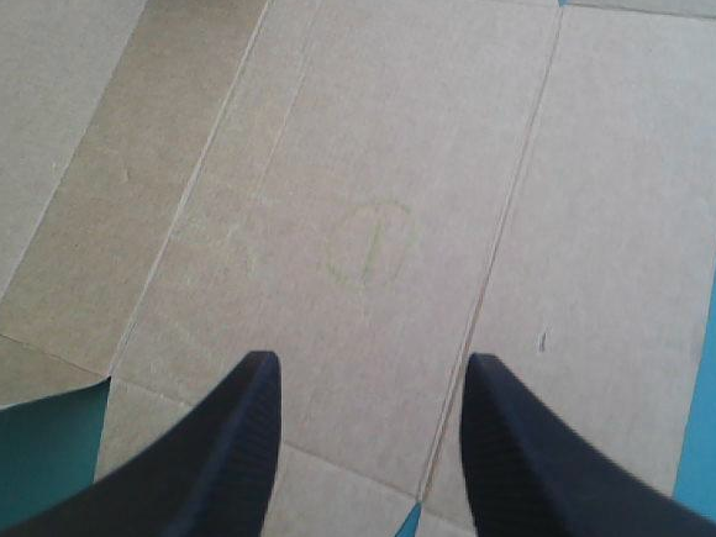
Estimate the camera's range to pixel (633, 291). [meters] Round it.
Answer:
0.29 meters.
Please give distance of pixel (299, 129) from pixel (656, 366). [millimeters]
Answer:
I get 227 millimeters.
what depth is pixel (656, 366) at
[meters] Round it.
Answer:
I'd estimate 0.28 meters.
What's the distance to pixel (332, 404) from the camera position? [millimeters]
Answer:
Its depth is about 310 millimeters.
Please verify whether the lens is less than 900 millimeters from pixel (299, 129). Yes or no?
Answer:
Yes.
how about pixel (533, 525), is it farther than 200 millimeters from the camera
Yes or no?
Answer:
No.
